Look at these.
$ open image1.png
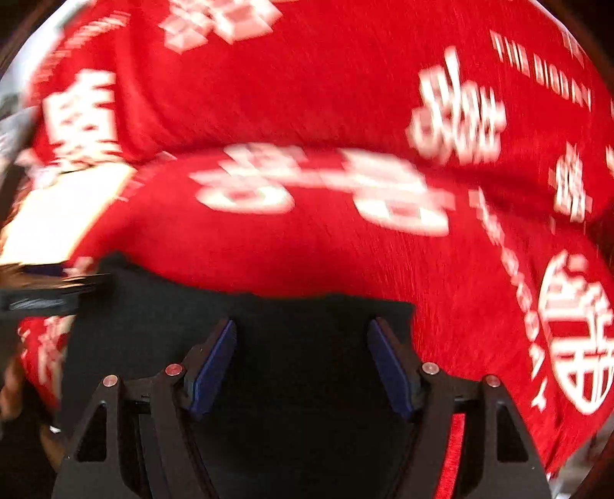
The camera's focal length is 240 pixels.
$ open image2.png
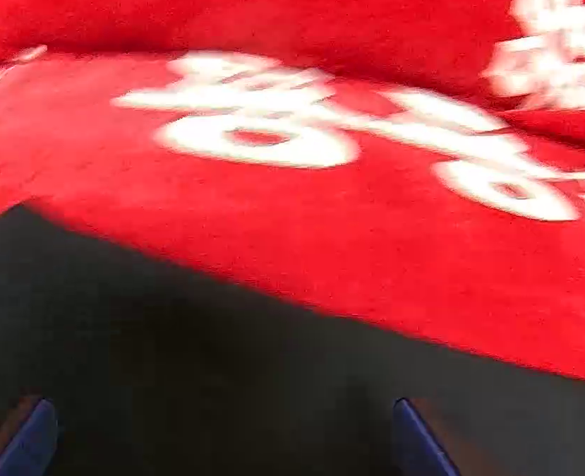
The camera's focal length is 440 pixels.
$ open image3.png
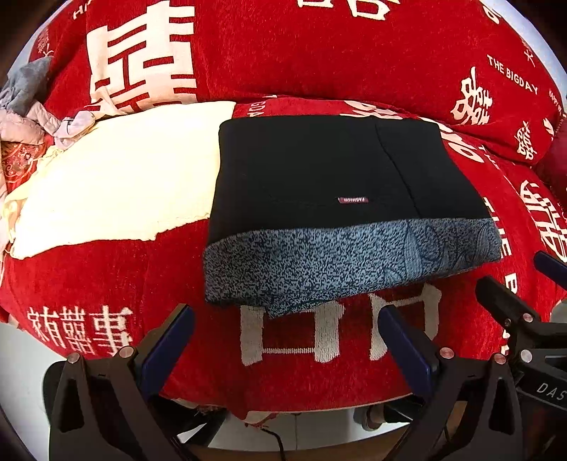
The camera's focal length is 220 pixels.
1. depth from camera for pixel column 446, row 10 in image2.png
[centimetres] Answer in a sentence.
Pixel column 446, row 10 in image2.png has a depth from the camera of 33.2 cm.
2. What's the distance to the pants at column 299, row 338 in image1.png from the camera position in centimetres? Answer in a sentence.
The estimated depth of the pants at column 299, row 338 in image1.png from the camera is 13.4 cm.
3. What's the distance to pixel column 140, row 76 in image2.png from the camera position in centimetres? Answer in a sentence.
The range from the camera to pixel column 140, row 76 in image2.png is 32.7 cm.
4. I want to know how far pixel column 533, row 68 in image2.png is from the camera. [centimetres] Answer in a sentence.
Along the camera's viewing axis, pixel column 533, row 68 in image2.png is 36.4 cm out.
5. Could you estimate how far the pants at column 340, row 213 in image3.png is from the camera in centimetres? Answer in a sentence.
The pants at column 340, row 213 in image3.png is at a depth of 13.9 cm.
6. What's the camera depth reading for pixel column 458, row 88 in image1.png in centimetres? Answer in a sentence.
Seen from the camera, pixel column 458, row 88 in image1.png lies at a depth of 22.0 cm.
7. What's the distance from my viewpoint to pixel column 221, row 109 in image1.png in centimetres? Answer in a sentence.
Pixel column 221, row 109 in image1.png sits 31.1 cm from the camera.
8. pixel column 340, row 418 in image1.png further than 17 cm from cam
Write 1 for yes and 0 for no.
0
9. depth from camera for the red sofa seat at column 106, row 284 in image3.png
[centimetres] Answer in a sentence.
The camera sees the red sofa seat at column 106, row 284 in image3.png at a depth of 17.7 cm.
